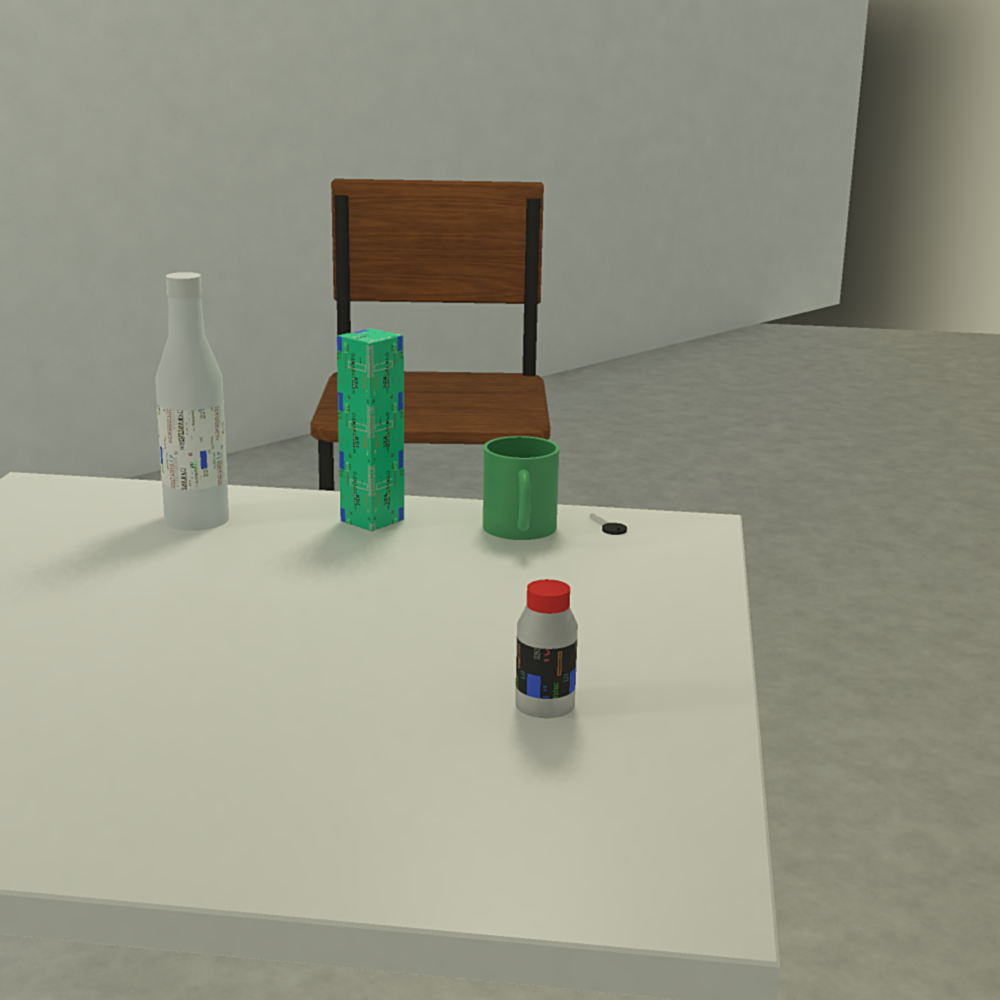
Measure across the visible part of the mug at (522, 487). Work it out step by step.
Actual size ≈ 6.8 cm
Edges: (483, 487), (557, 488)
Size in the image = √((557 − 483)² + (488 − 487)²) = 74 px
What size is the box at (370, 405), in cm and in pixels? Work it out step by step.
Actual size ≈ 18.6 cm
Edges: (370, 328), (370, 530)
Size in the image = 530 − 328 = 202 px
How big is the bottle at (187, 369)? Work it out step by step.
Actual size ≈ 23.6 cm
Edges: (183, 272), (196, 530)
Size in the image = √((196 − 183)² + (530 − 272)²) = 258 px
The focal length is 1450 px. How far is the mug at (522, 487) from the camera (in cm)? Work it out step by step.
Distance = focal length × actual size ÷ size in the image = 1450 × 6.8 ÷ 74 = 133.2 cm
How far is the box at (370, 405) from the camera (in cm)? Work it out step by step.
Distance = focal length × actual size ÷ size in the image = 1450 × 18.6 ÷ 202 = 133.5 cm
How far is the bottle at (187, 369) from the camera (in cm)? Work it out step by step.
Distance = focal length × actual size ÷ size in the image = 1450 × 23.6 ÷ 258 = 132.6 cm
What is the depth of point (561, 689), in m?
1.003
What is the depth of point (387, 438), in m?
1.333
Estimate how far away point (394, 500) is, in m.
1.360
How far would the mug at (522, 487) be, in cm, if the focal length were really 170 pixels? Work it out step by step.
Distance = focal length × actual size ÷ size in the image = 170 × 6.8 ÷ 74 = 15.6 cm
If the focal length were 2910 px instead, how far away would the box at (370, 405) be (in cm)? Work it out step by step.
Distance = focal length × actual size ÷ size in the image = 2910 × 18.6 ÷ 202 = 268.0 cm
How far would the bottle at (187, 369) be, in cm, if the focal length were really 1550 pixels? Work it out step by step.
Distance = focal length × actual size ÷ size in the image = 1550 × 23.6 ÷ 258 = 141.8 cm
